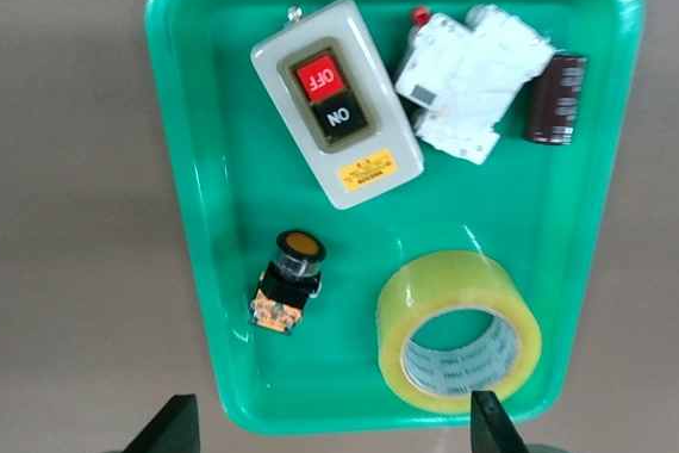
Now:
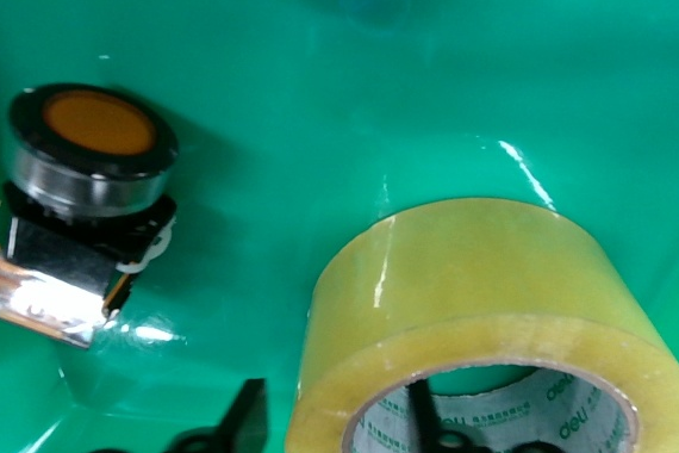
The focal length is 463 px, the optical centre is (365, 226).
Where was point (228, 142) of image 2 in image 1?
[340, 243]
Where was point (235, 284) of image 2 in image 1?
[342, 303]
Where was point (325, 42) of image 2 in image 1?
[375, 204]
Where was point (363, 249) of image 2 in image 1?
[398, 278]
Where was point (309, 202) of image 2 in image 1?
[373, 262]
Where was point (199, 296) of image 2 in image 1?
[326, 312]
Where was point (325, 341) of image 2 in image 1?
[390, 315]
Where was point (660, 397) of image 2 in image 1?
[518, 315]
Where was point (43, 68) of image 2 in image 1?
[273, 226]
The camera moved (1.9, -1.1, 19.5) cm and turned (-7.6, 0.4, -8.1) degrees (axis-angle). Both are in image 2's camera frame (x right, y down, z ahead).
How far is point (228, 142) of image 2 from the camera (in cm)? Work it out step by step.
Match in image 1: (340, 243)
Lens distortion: small
Corrected for the turn = (340, 243) rotated by (7.6, -0.4, 8.1) degrees = (339, 178)
Shift in x = 339 - 228 = 111 px
Pixels from centre = 339 - 365 = -26 px
Depth = (focal length * move right - pixels from centre * move ahead) / shift = (463 * 1.9 - (-26) * 19.5) / 111 = (879.7 - (-507)) / 111 = 1386.7 / 111 = 12.5 cm
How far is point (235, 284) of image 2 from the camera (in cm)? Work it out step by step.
Match in image 1: (342, 303)
Lens distortion: small
Corrected for the turn = (342, 303) rotated by (7.6, -0.4, 8.1) degrees = (333, 237)
Shift in x = 333 - 235 = 98 px
Pixels from centre = 333 - 365 = -32 px
Depth = (focal length * move right - pixels from centre * move ahead) / shift = (463 * 1.9 - (-32) * 19.5) / 98 = (879.7 - (-624)) / 98 = 1503.7 / 98 = 15.3 cm
